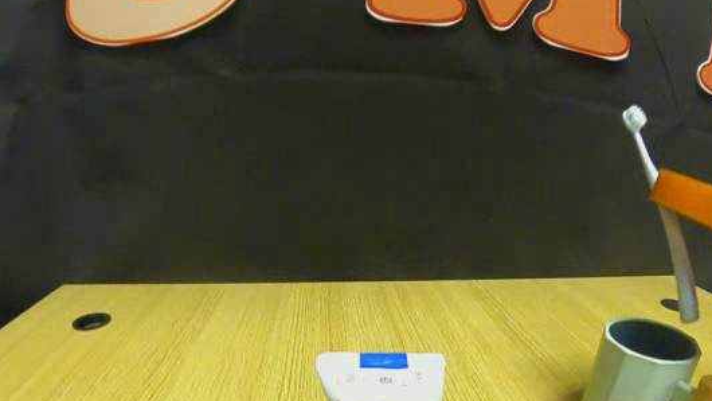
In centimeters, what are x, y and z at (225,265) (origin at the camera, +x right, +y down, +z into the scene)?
(-19.0, 10.0, 59.4)

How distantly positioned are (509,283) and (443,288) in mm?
109

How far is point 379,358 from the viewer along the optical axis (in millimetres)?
149

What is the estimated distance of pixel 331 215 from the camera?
58.3cm

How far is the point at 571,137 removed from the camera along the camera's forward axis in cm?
56.7

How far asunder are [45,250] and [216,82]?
393 mm

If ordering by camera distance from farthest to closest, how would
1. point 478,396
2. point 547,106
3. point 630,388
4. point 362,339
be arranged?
1. point 547,106
2. point 362,339
3. point 478,396
4. point 630,388

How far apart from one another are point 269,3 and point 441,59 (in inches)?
9.04

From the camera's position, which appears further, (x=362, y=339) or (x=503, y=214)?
(x=503, y=214)

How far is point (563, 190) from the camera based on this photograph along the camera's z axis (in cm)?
59.2

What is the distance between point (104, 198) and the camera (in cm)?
54.4

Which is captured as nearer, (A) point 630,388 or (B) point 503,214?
(A) point 630,388

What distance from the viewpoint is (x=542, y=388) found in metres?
0.338

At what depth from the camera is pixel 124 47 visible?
1.579 feet

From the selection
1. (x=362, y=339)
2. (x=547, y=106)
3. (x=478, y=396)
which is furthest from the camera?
(x=547, y=106)

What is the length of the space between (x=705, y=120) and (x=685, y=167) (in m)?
0.110

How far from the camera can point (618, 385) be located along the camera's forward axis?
23.6cm

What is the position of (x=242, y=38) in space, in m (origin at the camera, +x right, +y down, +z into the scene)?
(-0.141, -0.236, 0.496)

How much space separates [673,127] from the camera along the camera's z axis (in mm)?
563

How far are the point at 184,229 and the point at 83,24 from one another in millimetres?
375

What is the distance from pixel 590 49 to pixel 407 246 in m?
0.427

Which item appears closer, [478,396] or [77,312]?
[478,396]

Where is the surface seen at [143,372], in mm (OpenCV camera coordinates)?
(-227, 188, 374)
